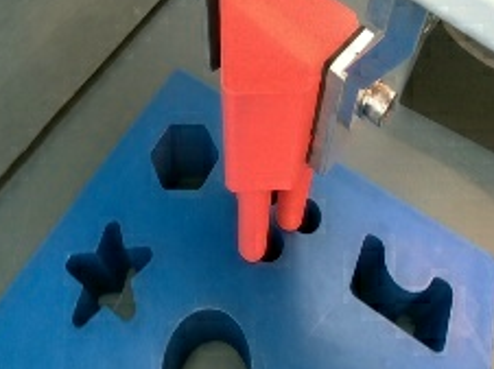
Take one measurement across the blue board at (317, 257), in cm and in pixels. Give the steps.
Actual size ≈ 25.2 cm
Opposite edges: (36, 257), (490, 257)
Size in pixels = 490 − 36 = 454 px
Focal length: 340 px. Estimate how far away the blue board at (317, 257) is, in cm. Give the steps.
Depth = focal length × actual size ÷ size in pixels = 340 × 25.2 ÷ 454 = 18.9 cm
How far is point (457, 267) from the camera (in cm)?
18.9
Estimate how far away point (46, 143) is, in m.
0.282
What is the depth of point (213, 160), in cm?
23.9
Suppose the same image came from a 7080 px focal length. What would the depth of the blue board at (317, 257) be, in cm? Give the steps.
Depth = focal length × actual size ÷ size in pixels = 7080 × 25.2 ÷ 454 = 393.0 cm
